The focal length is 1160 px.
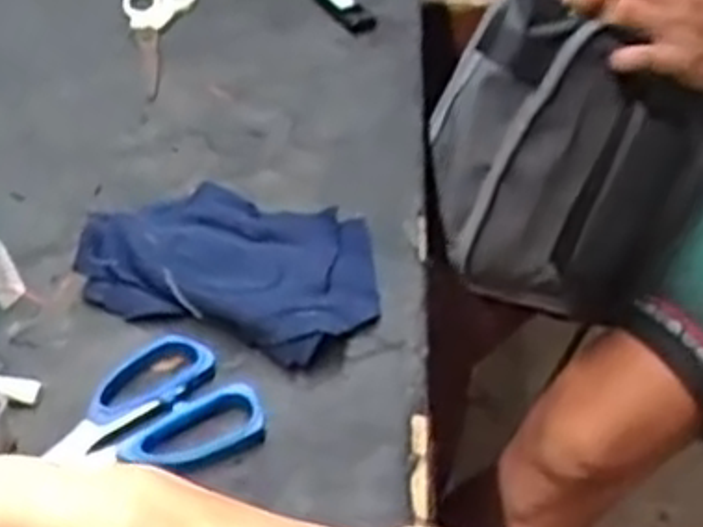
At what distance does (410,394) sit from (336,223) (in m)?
0.129

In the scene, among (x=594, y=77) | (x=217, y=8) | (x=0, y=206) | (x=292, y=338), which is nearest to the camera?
(x=292, y=338)

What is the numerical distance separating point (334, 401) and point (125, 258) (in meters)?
0.152

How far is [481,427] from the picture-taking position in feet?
5.451

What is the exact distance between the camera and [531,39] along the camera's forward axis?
819 millimetres

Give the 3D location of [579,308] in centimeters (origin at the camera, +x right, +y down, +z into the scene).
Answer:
(18.7, 3.8, 98.7)

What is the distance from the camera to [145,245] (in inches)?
26.17

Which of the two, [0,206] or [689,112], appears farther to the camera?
[689,112]

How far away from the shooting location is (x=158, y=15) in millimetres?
931

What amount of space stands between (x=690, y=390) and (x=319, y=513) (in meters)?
0.479

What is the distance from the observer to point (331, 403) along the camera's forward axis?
1.997 ft

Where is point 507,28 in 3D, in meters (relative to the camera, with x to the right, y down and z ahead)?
(0.108, -0.164, 0.832)

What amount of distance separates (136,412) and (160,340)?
0.182 ft

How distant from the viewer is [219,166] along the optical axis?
0.775m

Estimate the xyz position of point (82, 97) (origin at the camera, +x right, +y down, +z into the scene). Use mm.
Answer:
(-196, -121, 832)

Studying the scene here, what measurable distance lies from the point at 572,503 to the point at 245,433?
460 millimetres

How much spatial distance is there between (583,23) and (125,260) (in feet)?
1.232

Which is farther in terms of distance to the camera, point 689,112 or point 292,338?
point 689,112

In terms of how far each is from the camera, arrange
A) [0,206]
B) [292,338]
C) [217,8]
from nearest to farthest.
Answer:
1. [292,338]
2. [0,206]
3. [217,8]

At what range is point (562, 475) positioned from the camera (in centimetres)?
93.4

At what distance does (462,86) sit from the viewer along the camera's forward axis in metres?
0.845

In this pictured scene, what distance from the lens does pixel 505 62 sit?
823 millimetres

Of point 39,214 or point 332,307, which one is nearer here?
point 332,307
